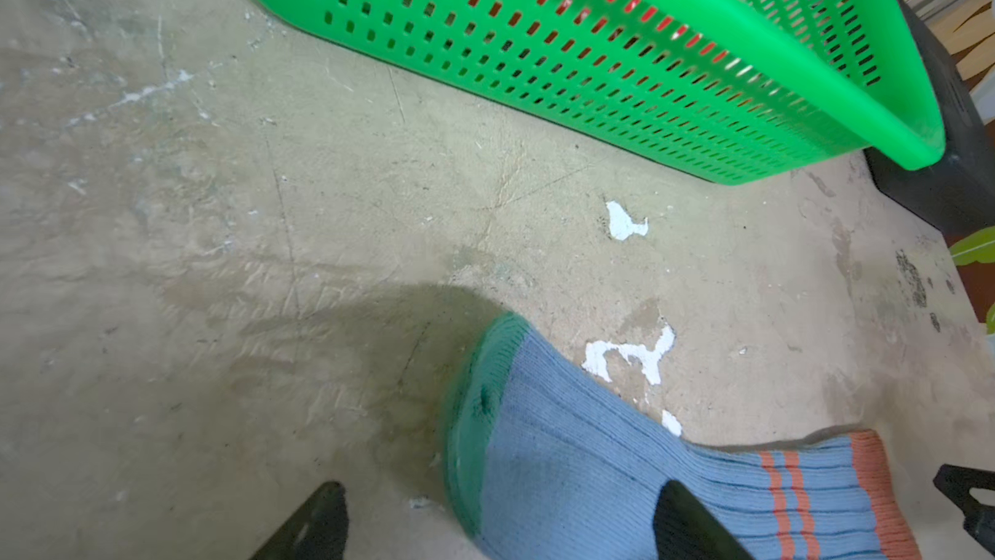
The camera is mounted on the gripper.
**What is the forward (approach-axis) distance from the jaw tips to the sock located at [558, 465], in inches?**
Close to 1.7 inches.

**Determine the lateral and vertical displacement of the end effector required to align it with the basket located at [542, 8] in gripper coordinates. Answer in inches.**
Move the gripper 0.4 inches to the right and 3.9 inches up.

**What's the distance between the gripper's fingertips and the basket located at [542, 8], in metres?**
It's 0.136 metres.

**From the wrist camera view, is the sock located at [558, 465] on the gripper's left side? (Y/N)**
N.

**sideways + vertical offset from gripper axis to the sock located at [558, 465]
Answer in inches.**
The alignment correction needed for the sock located at [558, 465] in gripper coordinates is 0.7 inches to the right and 1.6 inches down.

